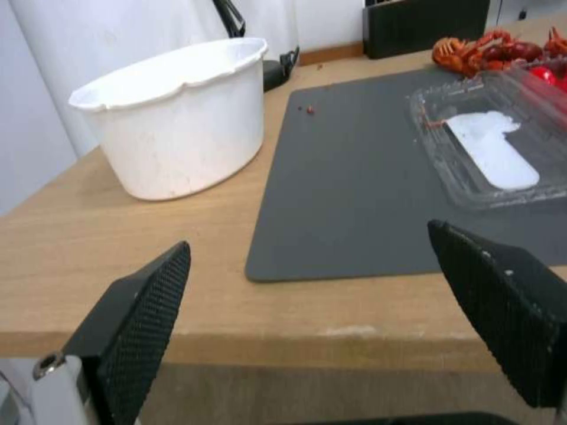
For my depth test, please say which of the spot at pixel [223, 258] and the spot at pixel [467, 153] is the farther object. the spot at pixel [467, 153]
Is the spot at pixel [415, 215] further away from the camera than the spot at pixel [532, 359]? yes
The spot at pixel [36, 154] is how far from the camera? approximately 79.7 cm
Does the spot at pixel [156, 166] or the spot at pixel [35, 138] sit farther from the camera? the spot at pixel [35, 138]
